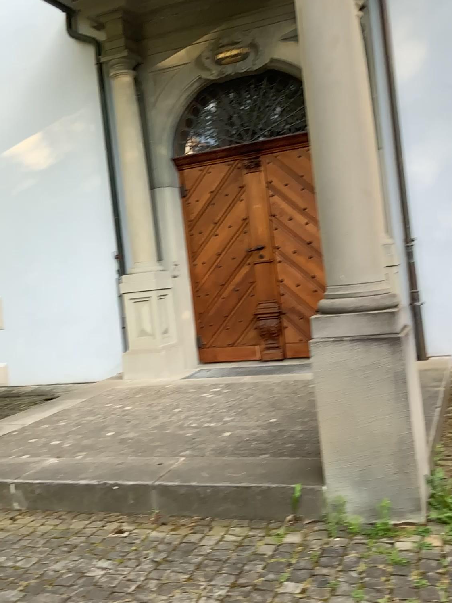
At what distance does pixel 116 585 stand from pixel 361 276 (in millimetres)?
1650

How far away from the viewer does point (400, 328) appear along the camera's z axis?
288 cm

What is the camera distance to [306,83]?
2.98m

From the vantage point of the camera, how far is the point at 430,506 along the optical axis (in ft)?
9.61

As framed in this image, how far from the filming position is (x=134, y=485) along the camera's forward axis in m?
3.41

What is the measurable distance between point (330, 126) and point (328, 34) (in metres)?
0.42

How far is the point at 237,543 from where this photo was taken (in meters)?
2.87

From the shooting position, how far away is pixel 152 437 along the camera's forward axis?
416cm

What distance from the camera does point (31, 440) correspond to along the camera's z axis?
14.5ft

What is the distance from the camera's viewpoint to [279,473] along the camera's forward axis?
3.24m

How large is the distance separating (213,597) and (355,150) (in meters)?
1.95

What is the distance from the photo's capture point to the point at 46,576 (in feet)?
9.10

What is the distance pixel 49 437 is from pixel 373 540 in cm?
248

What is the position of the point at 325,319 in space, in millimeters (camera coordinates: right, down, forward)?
(453, 81, 2954)

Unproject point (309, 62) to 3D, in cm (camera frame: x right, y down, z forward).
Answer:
(39, -112, 295)

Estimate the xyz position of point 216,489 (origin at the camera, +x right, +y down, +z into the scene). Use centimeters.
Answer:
(-5, 91, 321)

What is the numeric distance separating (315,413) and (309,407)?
1445 millimetres

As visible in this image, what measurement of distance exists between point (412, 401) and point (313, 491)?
0.66 metres
